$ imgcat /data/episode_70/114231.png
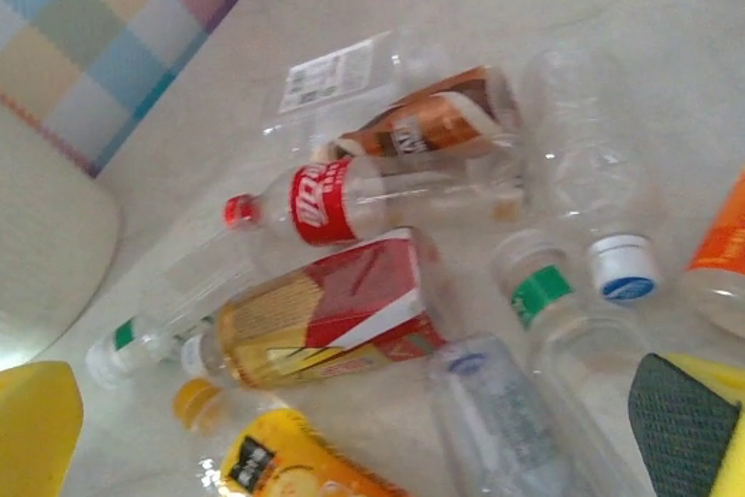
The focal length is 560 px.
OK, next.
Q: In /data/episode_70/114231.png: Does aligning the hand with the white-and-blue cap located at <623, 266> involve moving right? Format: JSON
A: {"value": true}
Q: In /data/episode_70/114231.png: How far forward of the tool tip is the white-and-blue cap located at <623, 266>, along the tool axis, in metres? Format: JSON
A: {"value_m": 0.154}
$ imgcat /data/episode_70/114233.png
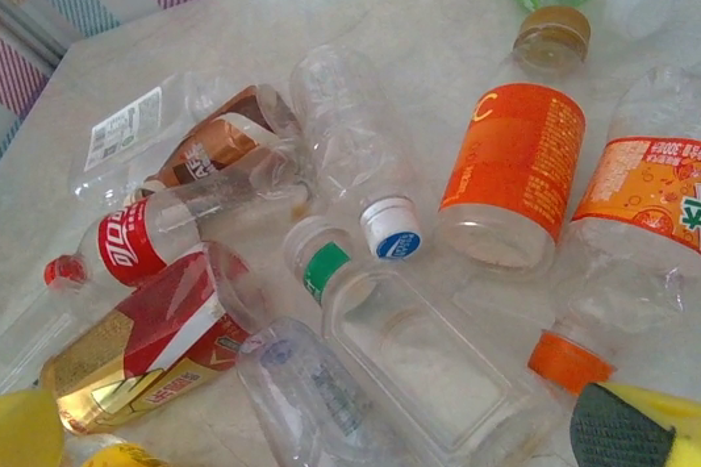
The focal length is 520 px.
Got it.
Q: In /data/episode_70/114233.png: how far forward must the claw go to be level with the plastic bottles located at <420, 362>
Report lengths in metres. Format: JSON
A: {"value_m": 0.103}
